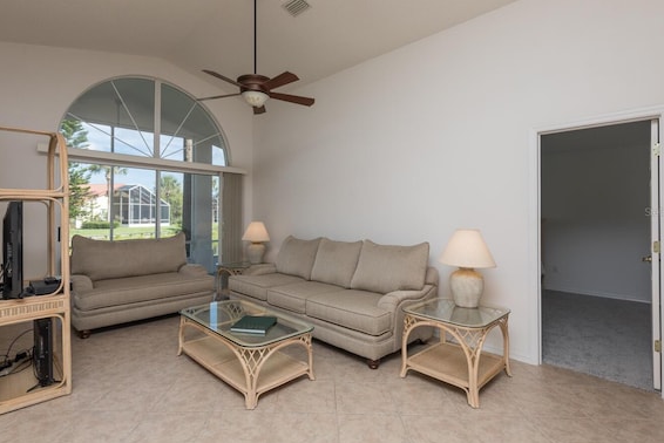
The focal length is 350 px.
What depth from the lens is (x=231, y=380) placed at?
2.48 metres

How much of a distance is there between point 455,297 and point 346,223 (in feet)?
6.16

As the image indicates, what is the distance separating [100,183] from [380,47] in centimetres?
396

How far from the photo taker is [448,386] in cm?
270

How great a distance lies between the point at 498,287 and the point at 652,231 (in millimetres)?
1159

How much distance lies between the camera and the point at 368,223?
14.2 feet

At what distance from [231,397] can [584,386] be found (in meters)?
2.56

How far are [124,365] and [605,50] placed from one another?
178 inches

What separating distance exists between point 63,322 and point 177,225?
309 cm

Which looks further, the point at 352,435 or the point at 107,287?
the point at 107,287

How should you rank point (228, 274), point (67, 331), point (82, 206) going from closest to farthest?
1. point (67, 331)
2. point (82, 206)
3. point (228, 274)

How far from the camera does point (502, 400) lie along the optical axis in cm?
251

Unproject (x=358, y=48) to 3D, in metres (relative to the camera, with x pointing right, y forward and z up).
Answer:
(0.30, 4.08, 2.02)

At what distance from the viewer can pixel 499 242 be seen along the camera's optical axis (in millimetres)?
3286

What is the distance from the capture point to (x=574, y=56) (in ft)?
9.33

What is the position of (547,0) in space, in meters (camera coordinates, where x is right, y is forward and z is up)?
(1.77, 2.95, 1.83)

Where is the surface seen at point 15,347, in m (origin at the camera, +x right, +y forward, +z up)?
(-2.94, 3.20, -1.17)

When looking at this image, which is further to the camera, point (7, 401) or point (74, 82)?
point (74, 82)

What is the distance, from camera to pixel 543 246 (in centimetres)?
635

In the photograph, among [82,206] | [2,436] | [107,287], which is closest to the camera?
[2,436]

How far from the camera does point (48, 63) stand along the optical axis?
162 inches

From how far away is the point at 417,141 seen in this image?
3.86 m

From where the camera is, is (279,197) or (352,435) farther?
(279,197)
